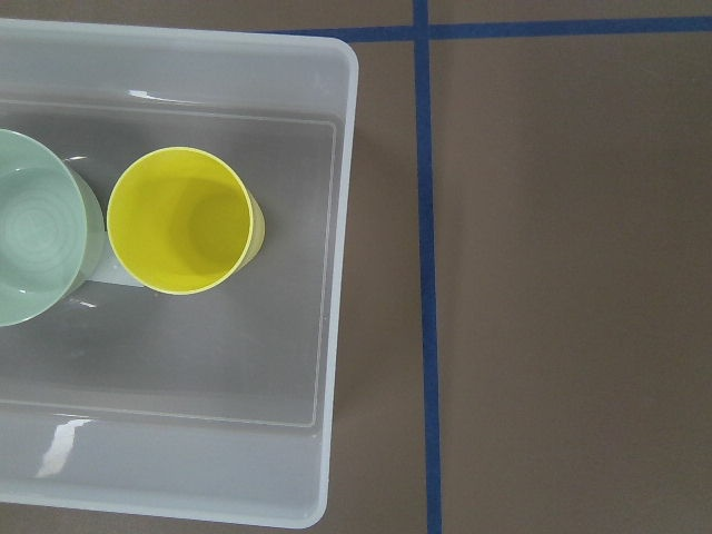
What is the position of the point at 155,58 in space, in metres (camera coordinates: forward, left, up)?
(0.278, 0.108, 0.114)

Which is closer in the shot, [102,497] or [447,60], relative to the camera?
[102,497]

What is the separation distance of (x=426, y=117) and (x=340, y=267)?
0.475ft

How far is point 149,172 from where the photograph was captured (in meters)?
0.282

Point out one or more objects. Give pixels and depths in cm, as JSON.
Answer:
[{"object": "yellow cup", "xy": [183, 220], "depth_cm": 34.0}, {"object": "pale green bowl", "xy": [30, 244], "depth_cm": 35.4}, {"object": "box", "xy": [300, 279], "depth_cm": 35.1}]

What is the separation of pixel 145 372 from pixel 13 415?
9.7 cm

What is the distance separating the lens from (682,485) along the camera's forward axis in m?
0.350

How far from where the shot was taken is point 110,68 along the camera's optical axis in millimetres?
300

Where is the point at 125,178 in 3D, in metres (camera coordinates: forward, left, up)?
(0.270, 0.121, 0.048)

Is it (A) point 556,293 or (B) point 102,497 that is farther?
(A) point 556,293

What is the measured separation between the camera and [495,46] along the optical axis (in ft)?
1.133

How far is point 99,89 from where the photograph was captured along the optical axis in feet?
1.123

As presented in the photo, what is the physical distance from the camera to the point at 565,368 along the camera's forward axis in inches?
13.80

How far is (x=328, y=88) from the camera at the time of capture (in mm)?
304

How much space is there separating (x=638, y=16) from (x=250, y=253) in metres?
0.298

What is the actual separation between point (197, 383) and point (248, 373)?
3.6 centimetres

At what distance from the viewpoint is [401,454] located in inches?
13.94

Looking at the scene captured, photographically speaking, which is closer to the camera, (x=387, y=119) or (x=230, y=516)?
(x=230, y=516)
